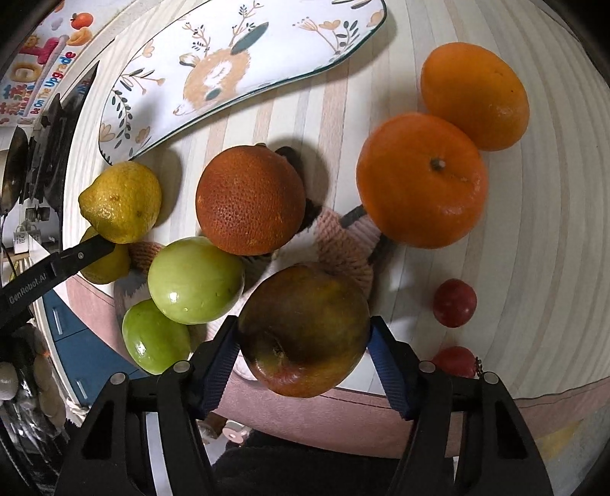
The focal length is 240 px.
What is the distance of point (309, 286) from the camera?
0.09 metres

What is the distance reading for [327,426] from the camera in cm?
13.5

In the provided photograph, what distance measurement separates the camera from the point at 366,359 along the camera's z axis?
0.12 m

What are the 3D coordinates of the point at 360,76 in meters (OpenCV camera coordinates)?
(0.033, -0.105, 0.102)

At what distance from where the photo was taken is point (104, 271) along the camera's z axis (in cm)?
13.2

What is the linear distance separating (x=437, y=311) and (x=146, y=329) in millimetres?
171

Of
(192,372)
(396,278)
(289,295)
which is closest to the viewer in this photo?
(192,372)

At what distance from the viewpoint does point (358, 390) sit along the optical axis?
12.6 cm

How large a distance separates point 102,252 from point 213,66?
0.15m

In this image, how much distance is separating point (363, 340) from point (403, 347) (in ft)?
0.06

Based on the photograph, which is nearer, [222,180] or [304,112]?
[222,180]

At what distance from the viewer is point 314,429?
139 millimetres

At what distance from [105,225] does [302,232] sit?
0.12 metres

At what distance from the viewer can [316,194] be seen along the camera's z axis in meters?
0.12

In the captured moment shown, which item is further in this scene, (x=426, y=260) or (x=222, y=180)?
(x=426, y=260)

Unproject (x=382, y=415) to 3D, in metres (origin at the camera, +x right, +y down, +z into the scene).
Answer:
(0.052, 0.102, 0.123)

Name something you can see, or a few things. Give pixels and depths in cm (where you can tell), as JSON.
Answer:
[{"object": "plate", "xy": [267, 50]}, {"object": "knitted mat", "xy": [343, 244], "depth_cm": 11.8}, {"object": "table", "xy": [534, 267]}]

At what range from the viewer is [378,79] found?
0.10m
